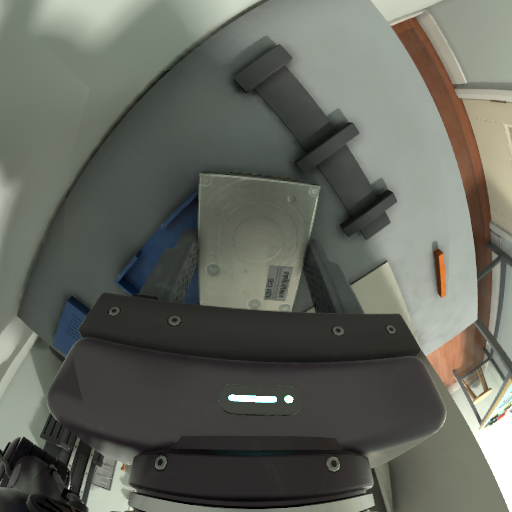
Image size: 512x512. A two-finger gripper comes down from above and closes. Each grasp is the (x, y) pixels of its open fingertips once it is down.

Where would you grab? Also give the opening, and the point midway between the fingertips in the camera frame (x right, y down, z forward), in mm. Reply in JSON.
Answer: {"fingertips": [[291, 175], [357, 118]], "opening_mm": 66, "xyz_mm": [49, -79, 159]}

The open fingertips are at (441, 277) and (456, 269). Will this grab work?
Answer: No

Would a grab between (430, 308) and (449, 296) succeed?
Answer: No

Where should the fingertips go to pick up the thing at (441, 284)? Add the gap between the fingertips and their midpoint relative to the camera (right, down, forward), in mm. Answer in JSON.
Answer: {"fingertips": [[428, 279], [448, 267]], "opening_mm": 30, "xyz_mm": [201, 19, 218]}

